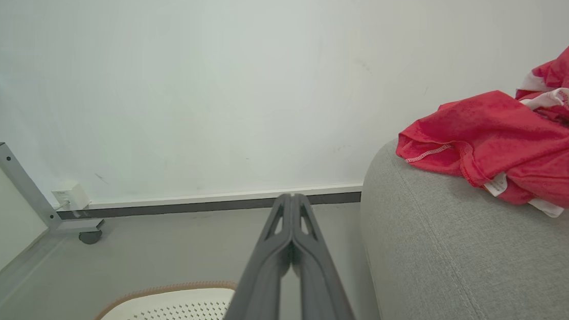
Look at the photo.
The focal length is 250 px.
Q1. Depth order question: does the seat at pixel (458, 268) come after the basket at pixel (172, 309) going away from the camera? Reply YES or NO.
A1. NO

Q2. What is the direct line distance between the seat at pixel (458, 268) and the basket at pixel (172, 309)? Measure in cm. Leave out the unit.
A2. 50.5

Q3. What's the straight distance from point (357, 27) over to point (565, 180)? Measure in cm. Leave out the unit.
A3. 52.3

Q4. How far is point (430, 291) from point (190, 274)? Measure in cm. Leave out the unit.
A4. 62.4

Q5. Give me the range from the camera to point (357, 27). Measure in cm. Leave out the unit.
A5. 59.7

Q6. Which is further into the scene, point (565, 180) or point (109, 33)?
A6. point (109, 33)

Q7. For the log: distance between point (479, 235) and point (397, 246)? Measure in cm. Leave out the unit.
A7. 9.8

